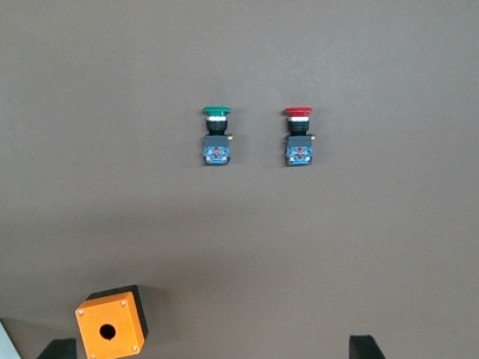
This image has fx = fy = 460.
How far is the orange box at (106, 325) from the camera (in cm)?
59.4
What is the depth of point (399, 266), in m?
0.671
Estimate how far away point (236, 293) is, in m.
0.675
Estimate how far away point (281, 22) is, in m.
0.633
